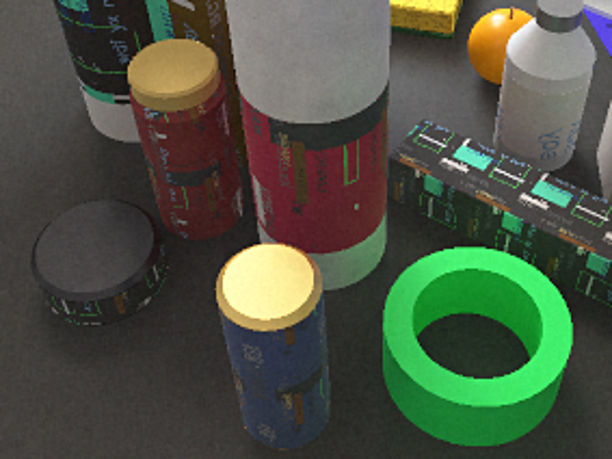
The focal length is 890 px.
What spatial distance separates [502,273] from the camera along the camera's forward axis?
53.9cm

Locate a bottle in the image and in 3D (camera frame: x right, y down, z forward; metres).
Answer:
(546, 85), at (0.162, -0.097, 0.588)

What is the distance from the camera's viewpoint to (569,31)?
0.57 m

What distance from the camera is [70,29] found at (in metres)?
0.62

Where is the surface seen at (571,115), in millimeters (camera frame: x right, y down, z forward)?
(188, -80, 614)

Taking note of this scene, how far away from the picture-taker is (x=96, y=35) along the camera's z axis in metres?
0.62

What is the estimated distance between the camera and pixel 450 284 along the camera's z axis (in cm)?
55.3

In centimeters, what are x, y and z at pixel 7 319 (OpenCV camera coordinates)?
(-19.7, 5.9, 59.7)

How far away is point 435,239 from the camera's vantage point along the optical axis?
0.62 m

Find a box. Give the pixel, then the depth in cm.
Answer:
[520, 211], 57.7 cm

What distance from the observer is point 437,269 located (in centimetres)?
54.4

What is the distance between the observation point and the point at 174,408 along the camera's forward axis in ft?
1.80
